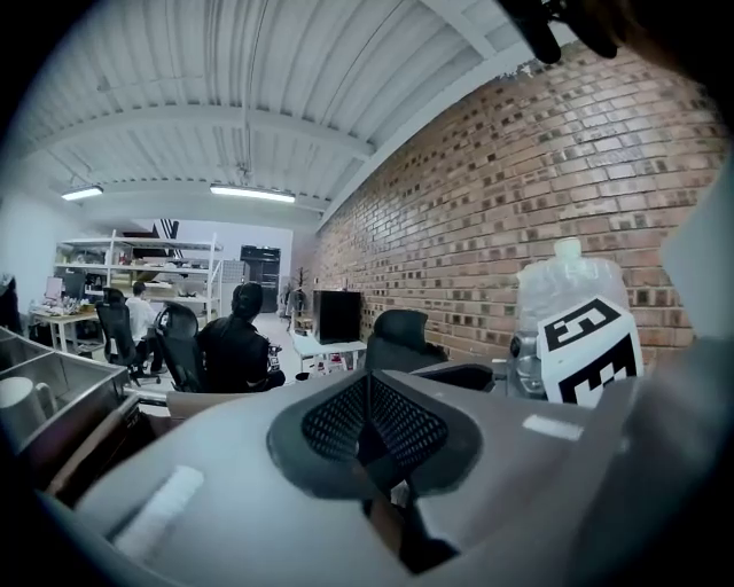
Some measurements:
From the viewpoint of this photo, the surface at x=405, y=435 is 6.8 cm away.
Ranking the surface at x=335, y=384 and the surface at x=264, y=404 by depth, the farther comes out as the surface at x=335, y=384.
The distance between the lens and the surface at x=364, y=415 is 9.2 cm.
